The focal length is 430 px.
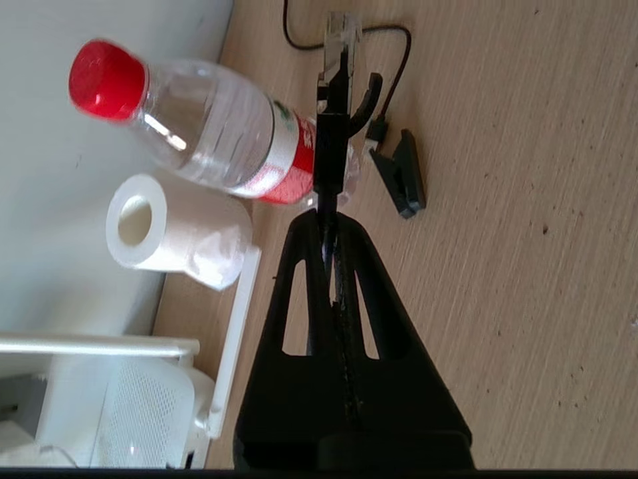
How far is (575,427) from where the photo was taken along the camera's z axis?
10.35 inches

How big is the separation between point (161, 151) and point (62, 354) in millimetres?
286

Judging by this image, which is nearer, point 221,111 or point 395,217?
point 221,111

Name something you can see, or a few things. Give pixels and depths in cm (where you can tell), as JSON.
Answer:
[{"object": "water bottle", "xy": [208, 126]}, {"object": "toilet roll", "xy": [161, 227], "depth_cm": 32.6}, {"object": "white router", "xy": [141, 406], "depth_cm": 41.9}, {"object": "ethernet cable", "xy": [342, 34]}]

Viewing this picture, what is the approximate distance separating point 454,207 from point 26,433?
399 mm

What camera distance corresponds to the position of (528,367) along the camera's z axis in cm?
28.0

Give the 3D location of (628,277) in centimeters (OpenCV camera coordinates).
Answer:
(17.7, 2.2, 25.9)

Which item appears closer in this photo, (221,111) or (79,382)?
(221,111)

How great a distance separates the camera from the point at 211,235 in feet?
1.19

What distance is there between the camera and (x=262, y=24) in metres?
0.44

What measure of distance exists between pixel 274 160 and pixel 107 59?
0.11 metres

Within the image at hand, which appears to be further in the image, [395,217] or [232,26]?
[232,26]

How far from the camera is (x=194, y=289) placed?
17.21 inches

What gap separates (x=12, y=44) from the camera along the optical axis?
0.31 metres

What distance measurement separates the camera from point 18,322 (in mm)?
352

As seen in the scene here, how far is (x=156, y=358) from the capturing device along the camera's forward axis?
16.39 inches

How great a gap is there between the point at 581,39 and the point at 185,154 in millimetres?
262

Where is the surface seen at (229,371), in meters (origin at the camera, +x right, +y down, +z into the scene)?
(-0.081, 0.119, 0.385)
